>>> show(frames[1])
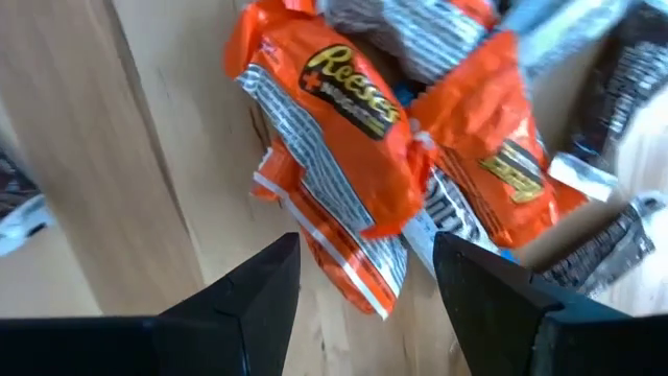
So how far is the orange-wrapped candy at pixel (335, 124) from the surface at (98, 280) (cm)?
11.8 centimetres

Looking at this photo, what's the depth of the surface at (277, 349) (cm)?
7.9 centimetres

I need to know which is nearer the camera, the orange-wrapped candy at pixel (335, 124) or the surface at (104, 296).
the orange-wrapped candy at pixel (335, 124)

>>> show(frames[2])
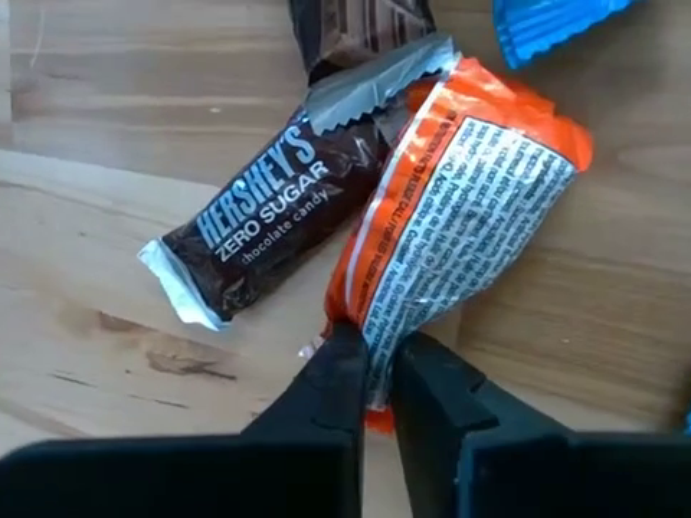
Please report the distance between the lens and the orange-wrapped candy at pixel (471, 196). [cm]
8.1 centimetres

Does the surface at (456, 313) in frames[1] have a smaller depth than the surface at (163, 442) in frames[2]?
no

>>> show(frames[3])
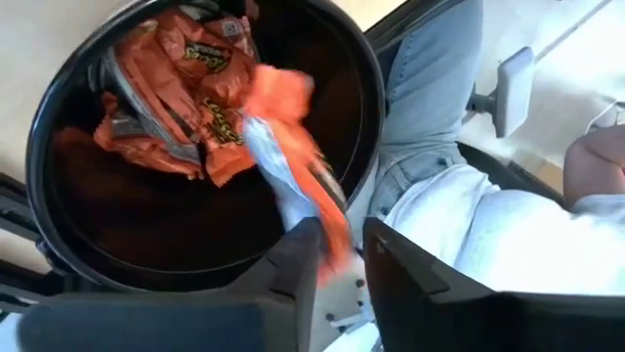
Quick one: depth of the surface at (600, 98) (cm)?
313.0 centimetres

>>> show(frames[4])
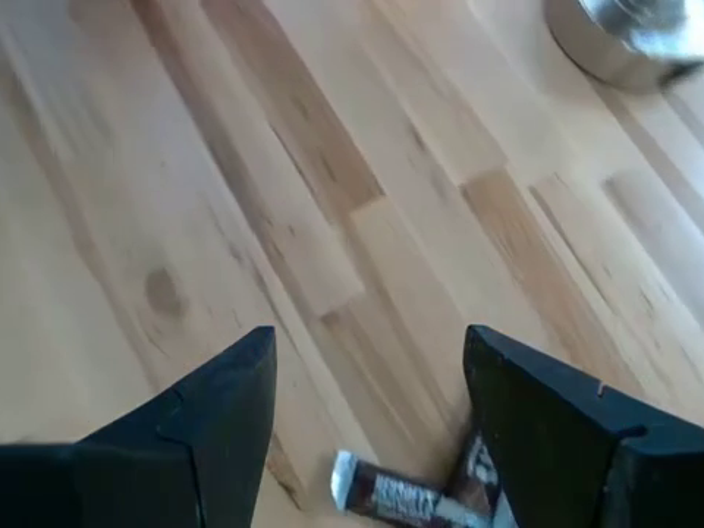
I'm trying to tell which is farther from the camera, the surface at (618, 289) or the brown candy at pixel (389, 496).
the surface at (618, 289)

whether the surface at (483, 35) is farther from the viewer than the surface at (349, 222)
yes

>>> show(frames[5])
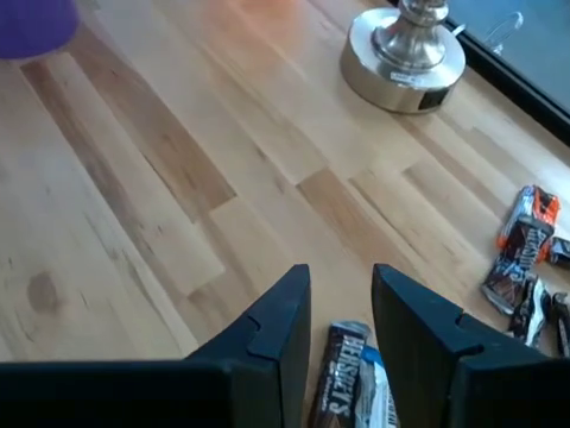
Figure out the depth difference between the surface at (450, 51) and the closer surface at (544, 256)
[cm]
7.3 centimetres

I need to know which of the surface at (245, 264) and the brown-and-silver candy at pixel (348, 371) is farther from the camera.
the surface at (245, 264)

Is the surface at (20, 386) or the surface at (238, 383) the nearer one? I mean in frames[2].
the surface at (238, 383)

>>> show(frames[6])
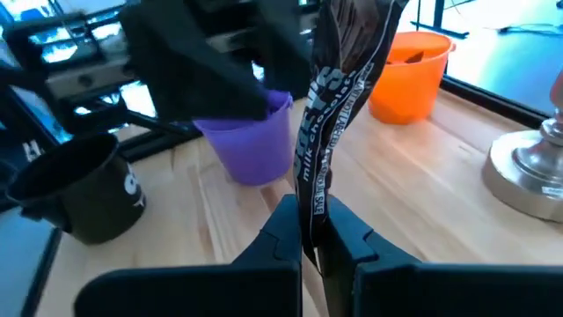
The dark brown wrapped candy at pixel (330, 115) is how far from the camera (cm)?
8.1 centimetres

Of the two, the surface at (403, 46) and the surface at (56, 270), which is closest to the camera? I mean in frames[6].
the surface at (56, 270)

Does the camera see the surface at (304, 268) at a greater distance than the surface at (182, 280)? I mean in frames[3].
no

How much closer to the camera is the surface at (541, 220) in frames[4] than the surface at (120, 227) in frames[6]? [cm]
10.2 centimetres

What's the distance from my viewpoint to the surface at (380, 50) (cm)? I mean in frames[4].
34.3 centimetres

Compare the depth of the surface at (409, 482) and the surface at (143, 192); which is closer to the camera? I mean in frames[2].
the surface at (409, 482)

